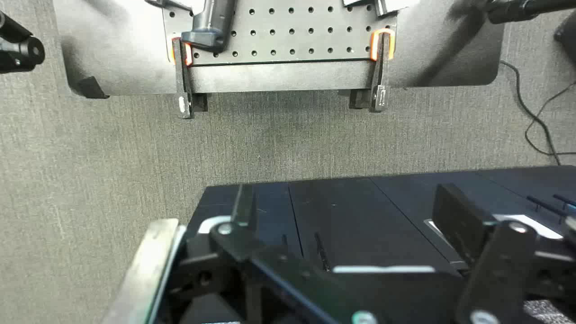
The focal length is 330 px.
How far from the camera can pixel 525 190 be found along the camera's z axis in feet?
3.518

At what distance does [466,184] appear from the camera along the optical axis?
115.9 centimetres

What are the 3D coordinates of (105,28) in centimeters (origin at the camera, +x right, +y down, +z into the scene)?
(-24.3, -18.0, 44.1)

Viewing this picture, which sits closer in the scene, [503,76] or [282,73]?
[282,73]

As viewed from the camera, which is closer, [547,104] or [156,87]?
[156,87]

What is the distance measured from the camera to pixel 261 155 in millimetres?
1342

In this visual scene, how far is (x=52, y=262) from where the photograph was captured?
142.3 centimetres

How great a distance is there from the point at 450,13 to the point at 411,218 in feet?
1.983

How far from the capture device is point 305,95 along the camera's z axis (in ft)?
4.219

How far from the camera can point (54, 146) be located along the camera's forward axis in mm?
1286

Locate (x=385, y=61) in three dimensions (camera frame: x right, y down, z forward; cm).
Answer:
(13.0, -13.4, 44.0)

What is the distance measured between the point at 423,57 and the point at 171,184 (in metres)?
1.135

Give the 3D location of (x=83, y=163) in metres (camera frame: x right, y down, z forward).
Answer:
(-0.811, 0.004, 1.311)

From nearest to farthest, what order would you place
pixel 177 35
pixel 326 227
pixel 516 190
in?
pixel 177 35, pixel 326 227, pixel 516 190

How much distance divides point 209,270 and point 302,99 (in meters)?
1.217

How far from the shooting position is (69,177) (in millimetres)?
1324

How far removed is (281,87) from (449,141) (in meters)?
1.130

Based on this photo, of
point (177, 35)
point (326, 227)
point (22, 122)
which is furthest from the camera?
point (22, 122)

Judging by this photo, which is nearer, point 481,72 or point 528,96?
point 481,72

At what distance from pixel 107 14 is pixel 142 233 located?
1155 millimetres

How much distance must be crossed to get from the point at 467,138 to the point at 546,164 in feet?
1.268

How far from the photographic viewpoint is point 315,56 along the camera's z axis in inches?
17.89

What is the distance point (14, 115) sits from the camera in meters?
1.247
